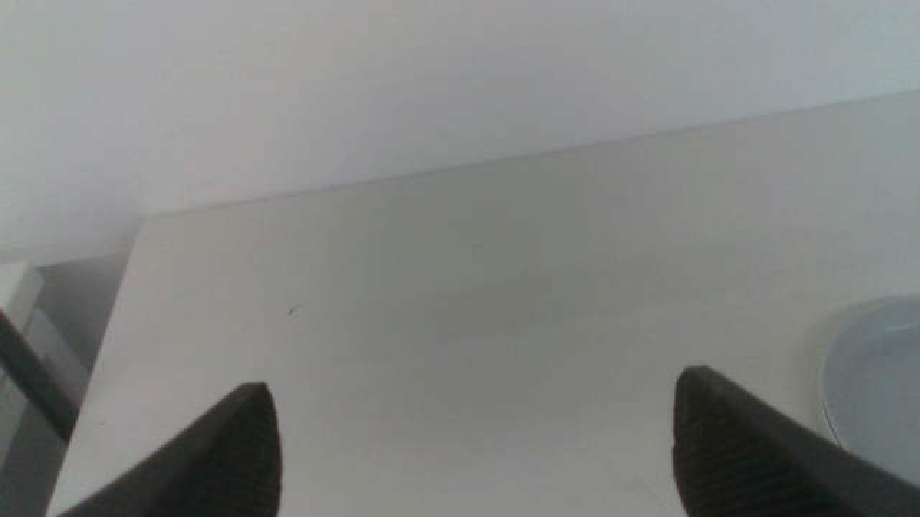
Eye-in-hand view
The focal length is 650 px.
Query: how much left or right till im lined up with the dark pole
Result: 27.1 centimetres left.
Query: How far is the dark pole from me, looking through this camera?
Result: 39.9 centimetres.
